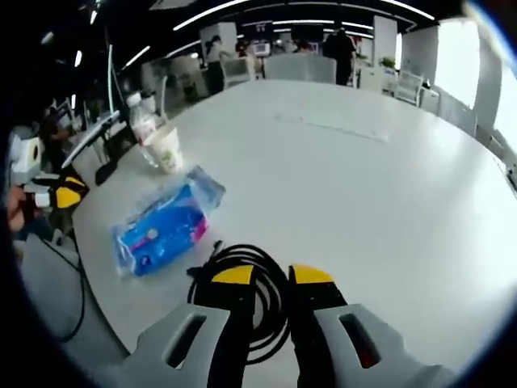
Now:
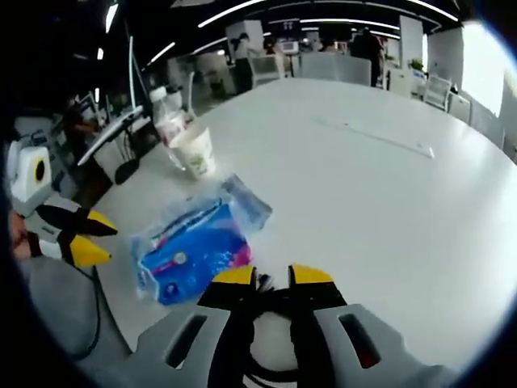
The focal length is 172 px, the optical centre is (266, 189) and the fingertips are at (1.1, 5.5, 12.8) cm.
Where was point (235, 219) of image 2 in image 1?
[196, 198]
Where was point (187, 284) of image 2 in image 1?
[158, 255]
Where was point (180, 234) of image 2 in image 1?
[152, 215]
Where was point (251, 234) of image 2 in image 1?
[209, 211]
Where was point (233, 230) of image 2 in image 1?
[193, 207]
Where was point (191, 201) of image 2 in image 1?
[162, 190]
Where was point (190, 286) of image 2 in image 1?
[160, 256]
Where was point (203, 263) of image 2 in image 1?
[170, 235]
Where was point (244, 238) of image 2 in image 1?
[202, 212]
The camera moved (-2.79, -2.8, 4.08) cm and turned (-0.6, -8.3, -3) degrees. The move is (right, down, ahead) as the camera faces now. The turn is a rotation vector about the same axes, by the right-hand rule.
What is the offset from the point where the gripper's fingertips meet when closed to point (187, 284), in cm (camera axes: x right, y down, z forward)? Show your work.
In image 1: (158, 255)
Lens distortion: too large to triangulate
Estimated depth ≈ 14.6 cm
Right of the camera ≈ -8.2 cm
Down from the camera ≈ 10.0 cm
Offset = (right, down, depth) - fingertips = (-8.2, 10.0, 14.6) - (1.1, 5.5, 12.8) = (-9.3, 4.5, 1.8) cm
Between the fingers? no
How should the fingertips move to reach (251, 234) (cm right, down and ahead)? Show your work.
In image 1: (209, 211)
Lens distortion: small
Corrected for the turn = (209, 211) rotated by (0.6, 8.3, 3) degrees = (235, 206)
Shift in y = 206 - 234 = -28 px
Pixels from centre = 206 - 189 = 17 px
Depth = (focal length · move down - pixels from centre · move ahead) / shift = (172 · (-2.8) - 17 · 4.08) / (-28) = (-481.6 - 69.36) / (-28) = -550.96 / (-28) = 19.7 cm
Right of the camera = (x - centre x) · depth / focal length = (251 - 266) · 19.7 / 172 = -1.7 cm
Down from the camera = (y - centre y) · depth / focal length = (234 - 189) · 19.7 / 172 = 5.2 cm
Offset = (right, down, depth) - fingertips = (-1.7, 5.2, 19.7) - (1.1, 5.5, 12.8) = (-2.8, -0.3, 6.9) cm
Between the fingers? no
